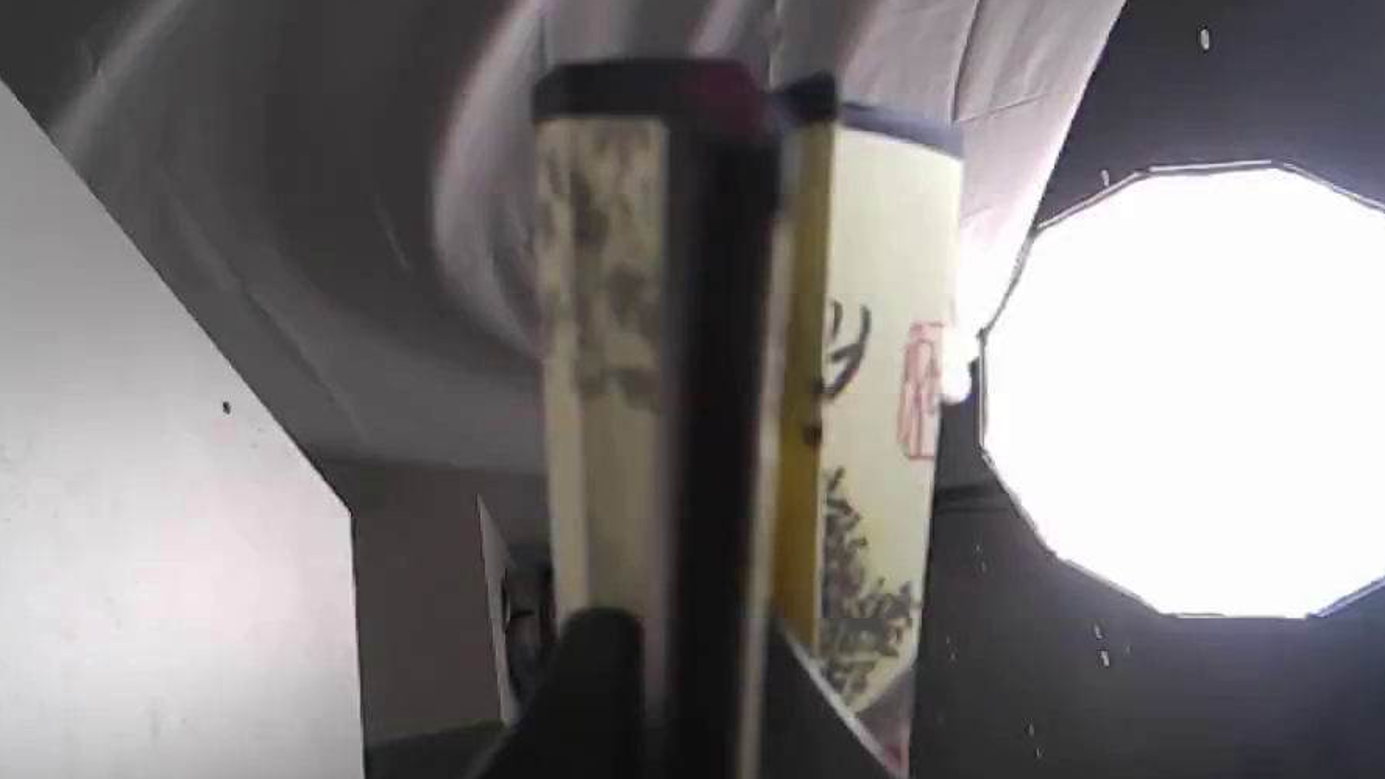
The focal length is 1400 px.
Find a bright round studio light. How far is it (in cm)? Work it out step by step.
Pixel: (1239, 406)
Opposite edges: (1239, 167), (1239, 615)
Size in pixels = 615 - 167 = 448 px
Real size: about 82.1 cm
Distance = focal length * real size / size in pixels = 1400 * 82.1 / 448 = 256.6 cm
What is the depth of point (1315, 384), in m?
2.480
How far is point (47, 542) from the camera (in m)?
0.401
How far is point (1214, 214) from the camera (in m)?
2.589
